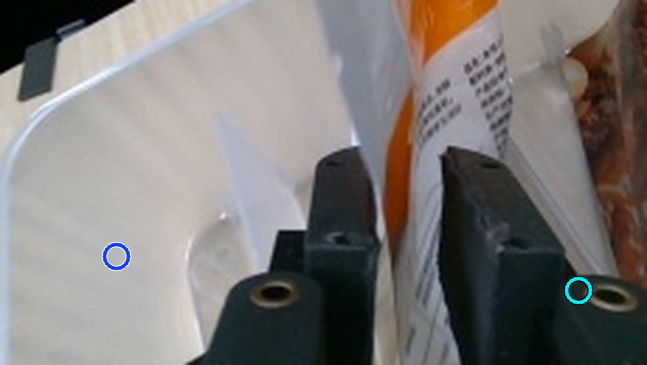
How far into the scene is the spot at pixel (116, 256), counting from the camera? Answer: That's 22.9cm.
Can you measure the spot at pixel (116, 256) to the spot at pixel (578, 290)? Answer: The distance is about 19.2cm.
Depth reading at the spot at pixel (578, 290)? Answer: I'd estimate 6.9cm.
